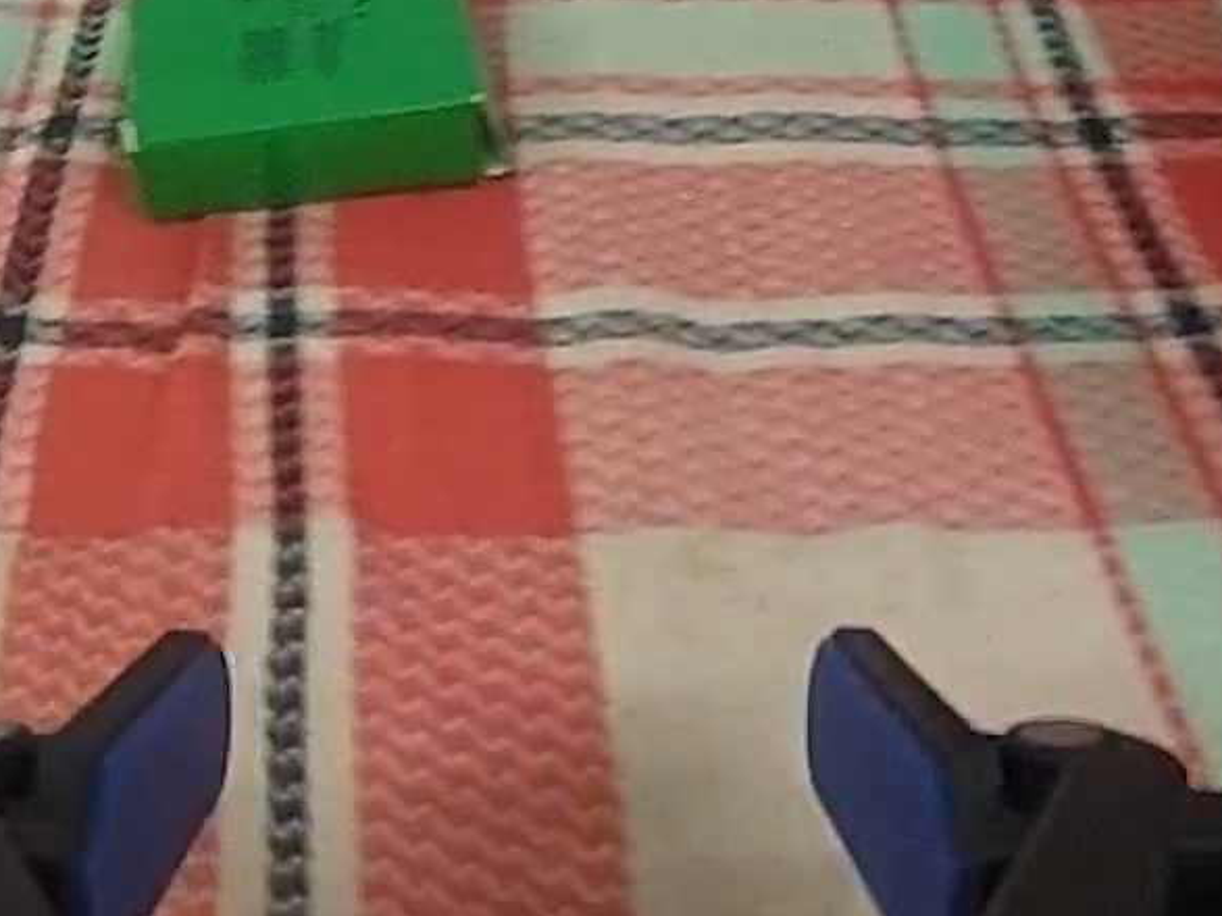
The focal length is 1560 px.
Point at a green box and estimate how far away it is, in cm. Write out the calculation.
Pixel: (311, 94)
Edges: (120, 86), (479, 42)
Size in the image = √((479 - 120)² + (86 - 42)²) = 362 px
Real size ≈ 6.2 cm
Distance = focal length × real size / size in the image = 1560 × 6.2 / 362 = 26.7 cm
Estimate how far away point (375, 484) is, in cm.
22.1
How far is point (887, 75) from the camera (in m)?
0.290
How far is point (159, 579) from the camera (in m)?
0.208
